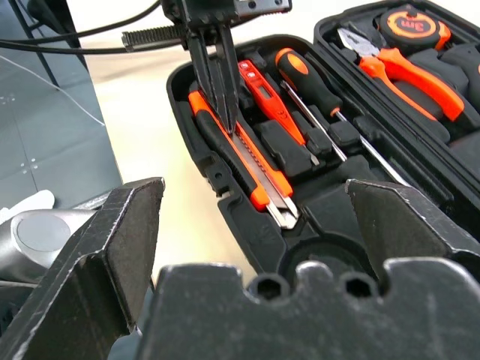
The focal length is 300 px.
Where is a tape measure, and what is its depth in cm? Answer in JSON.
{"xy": [409, 30], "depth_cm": 28.2}
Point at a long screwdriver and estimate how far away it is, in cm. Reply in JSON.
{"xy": [301, 76], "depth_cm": 25.9}
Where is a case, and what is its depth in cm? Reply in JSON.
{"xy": [325, 235], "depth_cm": 18.5}
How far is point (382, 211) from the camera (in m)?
0.08
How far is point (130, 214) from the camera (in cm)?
7.2
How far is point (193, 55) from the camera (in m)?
0.22
